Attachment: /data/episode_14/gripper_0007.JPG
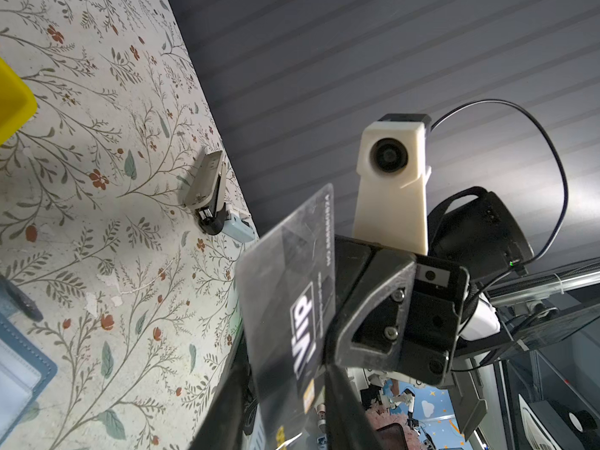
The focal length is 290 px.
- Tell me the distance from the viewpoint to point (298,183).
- Maybe 669 mm.
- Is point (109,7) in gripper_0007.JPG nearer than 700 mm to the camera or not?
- yep
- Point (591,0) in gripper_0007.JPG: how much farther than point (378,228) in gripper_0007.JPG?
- Around 352 mm, I think.
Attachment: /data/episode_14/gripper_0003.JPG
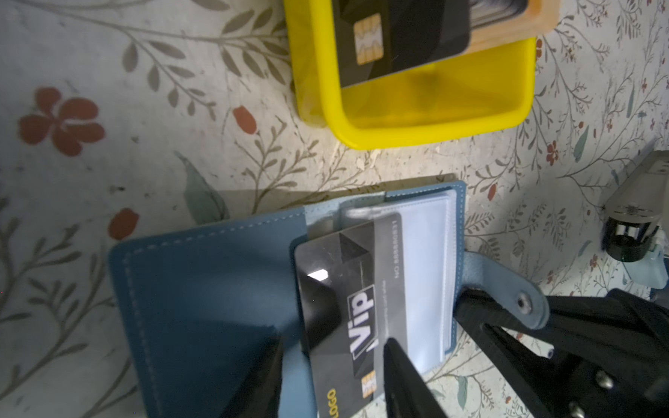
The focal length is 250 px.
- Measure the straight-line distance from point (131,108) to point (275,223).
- About 54 mm.
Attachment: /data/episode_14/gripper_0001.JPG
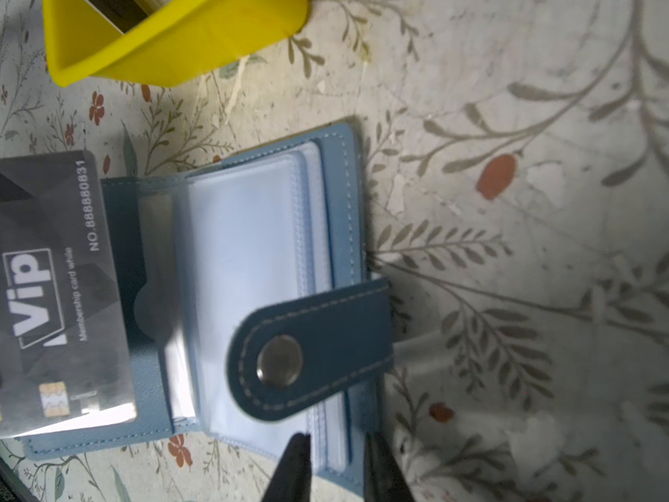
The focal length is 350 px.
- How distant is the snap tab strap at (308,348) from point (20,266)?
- My estimate is 108 mm.
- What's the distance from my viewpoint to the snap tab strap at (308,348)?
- The snap tab strap at (308,348) sits about 74 mm away.
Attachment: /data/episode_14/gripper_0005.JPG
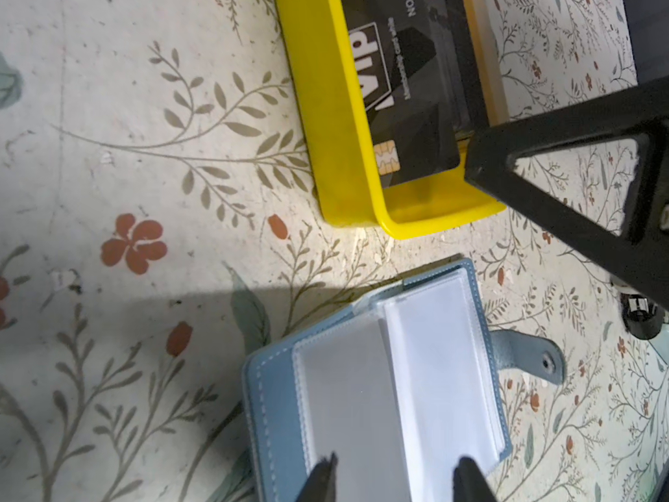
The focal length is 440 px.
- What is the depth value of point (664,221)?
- Looks like 103 mm.
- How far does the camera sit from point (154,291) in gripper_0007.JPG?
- Estimated at 275 mm.
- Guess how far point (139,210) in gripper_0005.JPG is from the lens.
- 136 mm.
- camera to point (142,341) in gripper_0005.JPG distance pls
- The camera is 133 mm from point (142,341) in gripper_0005.JPG.
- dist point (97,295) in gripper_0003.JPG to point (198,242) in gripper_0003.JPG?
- They're about 32 mm apart.
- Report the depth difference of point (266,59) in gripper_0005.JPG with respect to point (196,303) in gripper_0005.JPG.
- About 28 mm.
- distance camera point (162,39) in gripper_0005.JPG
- It's 146 mm away.
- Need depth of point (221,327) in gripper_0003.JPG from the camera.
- 86 mm, roughly.
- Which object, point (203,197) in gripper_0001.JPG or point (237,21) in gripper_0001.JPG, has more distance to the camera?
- Point (203,197) in gripper_0001.JPG lies farther out.
